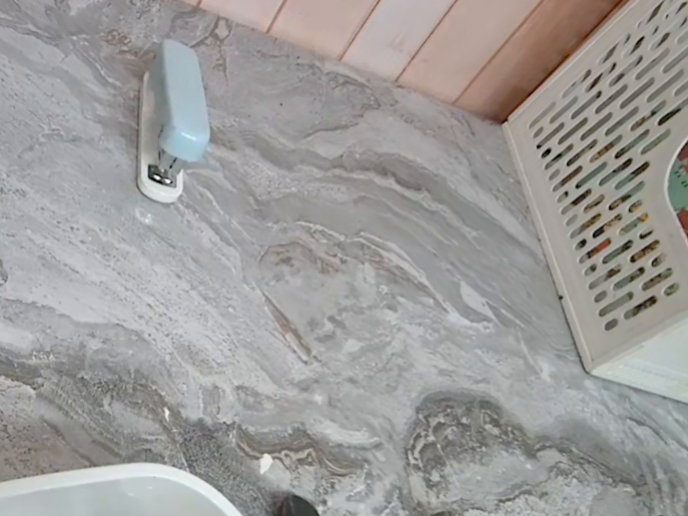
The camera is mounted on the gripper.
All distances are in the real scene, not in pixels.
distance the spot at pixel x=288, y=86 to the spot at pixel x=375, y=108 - 8.5 centimetres
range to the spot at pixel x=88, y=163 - 40.6 centimetres
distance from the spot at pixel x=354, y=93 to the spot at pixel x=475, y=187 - 12.4 centimetres
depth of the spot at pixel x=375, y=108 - 62.9 centimetres
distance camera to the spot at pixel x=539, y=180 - 67.5 centimetres
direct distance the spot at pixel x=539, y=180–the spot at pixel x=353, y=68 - 17.9 centimetres
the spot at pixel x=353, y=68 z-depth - 64.1 centimetres
